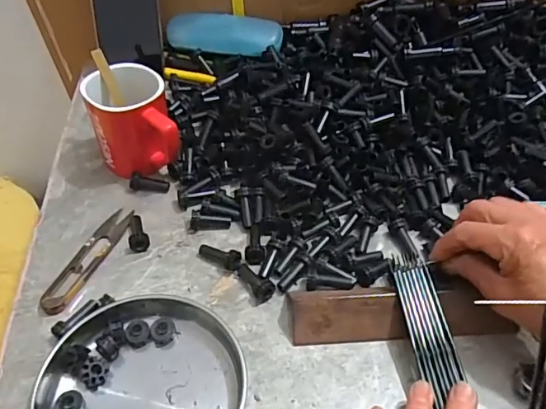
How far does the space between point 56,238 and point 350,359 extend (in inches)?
11.27

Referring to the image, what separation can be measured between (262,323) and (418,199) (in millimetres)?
204

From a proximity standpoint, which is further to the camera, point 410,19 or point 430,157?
point 410,19

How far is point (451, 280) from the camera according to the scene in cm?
40.1

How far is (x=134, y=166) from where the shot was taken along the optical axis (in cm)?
50.6

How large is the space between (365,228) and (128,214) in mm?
228

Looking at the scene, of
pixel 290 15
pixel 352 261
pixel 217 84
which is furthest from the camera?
pixel 290 15

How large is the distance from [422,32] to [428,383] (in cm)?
44.8

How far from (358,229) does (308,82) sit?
0.196m

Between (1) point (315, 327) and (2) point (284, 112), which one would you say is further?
(2) point (284, 112)

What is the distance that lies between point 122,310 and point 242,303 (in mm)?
98

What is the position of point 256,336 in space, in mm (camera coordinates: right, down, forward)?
(-14, 105, 387)

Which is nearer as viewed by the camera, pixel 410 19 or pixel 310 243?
pixel 310 243

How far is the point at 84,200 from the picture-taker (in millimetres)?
487

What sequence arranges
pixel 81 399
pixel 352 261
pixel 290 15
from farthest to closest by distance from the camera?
pixel 290 15 → pixel 352 261 → pixel 81 399

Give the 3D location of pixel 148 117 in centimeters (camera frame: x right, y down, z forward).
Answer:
(-11.5, -8.1, 45.1)

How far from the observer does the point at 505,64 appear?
60.6 centimetres

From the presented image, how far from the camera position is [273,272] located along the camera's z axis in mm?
422

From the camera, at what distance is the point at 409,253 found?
0.448 m

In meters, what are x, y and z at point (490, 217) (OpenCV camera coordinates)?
(0.164, 0.010, 0.367)

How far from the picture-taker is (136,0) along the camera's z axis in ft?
2.316

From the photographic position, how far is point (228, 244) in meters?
0.449

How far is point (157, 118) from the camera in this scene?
452mm
